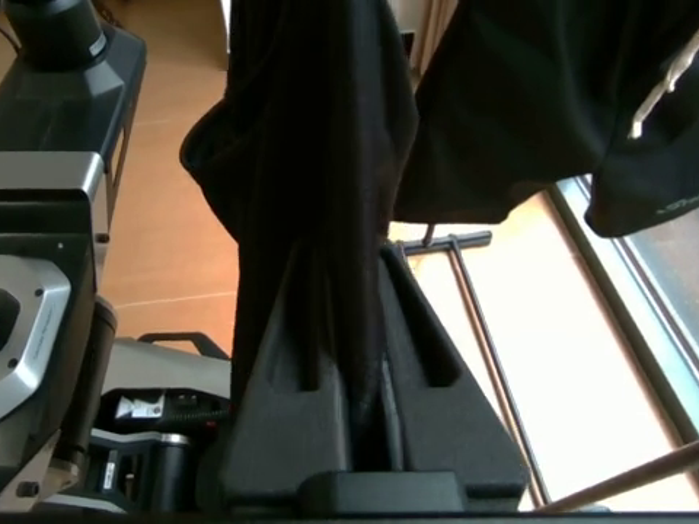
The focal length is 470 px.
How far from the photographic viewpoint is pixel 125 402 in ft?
2.983

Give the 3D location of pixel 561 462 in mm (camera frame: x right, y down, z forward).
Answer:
(456, 433, 1057)

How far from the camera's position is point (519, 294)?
1291mm

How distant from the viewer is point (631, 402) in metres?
1.130

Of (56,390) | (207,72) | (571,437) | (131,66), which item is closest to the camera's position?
(56,390)

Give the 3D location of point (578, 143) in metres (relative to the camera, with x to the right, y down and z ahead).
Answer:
(0.267, -0.139, 0.574)

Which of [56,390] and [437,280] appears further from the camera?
[437,280]

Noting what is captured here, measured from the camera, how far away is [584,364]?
3.870 feet

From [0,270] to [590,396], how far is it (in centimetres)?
118.2

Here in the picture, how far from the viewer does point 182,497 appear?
83.7 cm

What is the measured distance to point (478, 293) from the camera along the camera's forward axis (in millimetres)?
1294

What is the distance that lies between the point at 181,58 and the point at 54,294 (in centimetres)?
185.5

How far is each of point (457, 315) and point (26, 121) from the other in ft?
3.425

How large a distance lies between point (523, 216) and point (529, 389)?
0.537 meters

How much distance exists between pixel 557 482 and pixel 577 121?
0.810m

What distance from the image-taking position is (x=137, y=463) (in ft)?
2.771

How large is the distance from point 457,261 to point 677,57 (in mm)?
907

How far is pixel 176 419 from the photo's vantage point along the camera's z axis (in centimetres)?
89.4

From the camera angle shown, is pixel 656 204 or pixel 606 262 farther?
pixel 606 262

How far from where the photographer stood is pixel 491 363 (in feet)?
3.863

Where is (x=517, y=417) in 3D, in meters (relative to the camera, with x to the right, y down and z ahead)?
(0.378, 0.350, 1.097)

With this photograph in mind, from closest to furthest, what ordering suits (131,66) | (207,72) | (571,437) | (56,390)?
(56,390), (131,66), (571,437), (207,72)

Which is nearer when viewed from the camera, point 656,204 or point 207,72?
point 656,204
